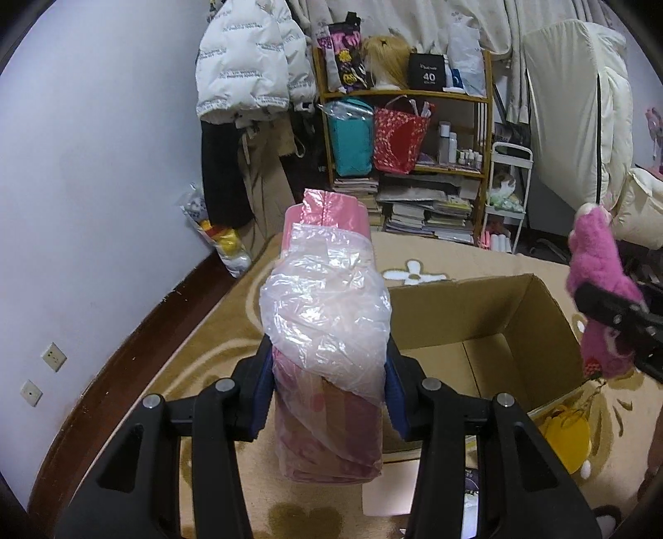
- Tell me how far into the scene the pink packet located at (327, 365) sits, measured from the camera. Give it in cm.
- 9.0 cm.
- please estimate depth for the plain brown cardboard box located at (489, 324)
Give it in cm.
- 27.3 cm.
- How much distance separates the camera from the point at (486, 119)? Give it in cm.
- 73.5 cm.
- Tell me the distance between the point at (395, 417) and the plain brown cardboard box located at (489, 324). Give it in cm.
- 27.0 cm.
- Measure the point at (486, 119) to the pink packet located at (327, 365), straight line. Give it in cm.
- 110.2 cm.
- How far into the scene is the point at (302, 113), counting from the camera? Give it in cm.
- 103.6 cm.
